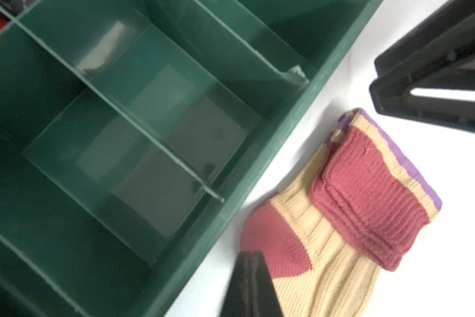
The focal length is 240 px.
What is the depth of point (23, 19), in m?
0.102
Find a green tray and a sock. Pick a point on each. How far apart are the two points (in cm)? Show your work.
Green tray: pixel (101, 137), depth ≈ 16.1 cm
Sock: pixel (323, 262), depth ≈ 15.9 cm
Offset across the image ≈ 17.0 cm
Depth offset = 16.1 - 15.9 = 0.2 cm
Straight-line distance = sqrt(offset across the image^2 + depth offset^2) = sqrt(17.0^2 + 0.2^2) = 17.0 cm
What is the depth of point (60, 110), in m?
0.156
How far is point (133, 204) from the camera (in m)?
0.156
